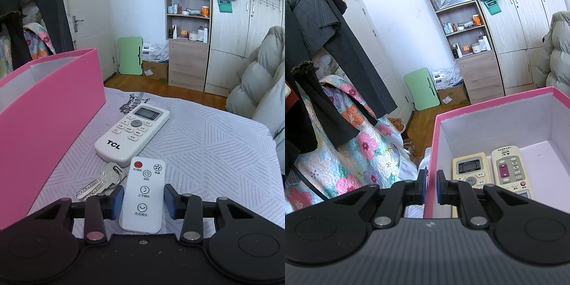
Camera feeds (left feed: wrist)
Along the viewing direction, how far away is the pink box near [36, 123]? Approx. 15.4 cm
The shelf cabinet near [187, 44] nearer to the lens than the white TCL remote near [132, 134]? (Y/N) N
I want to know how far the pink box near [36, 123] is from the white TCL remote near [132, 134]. Approx. 12.4 cm
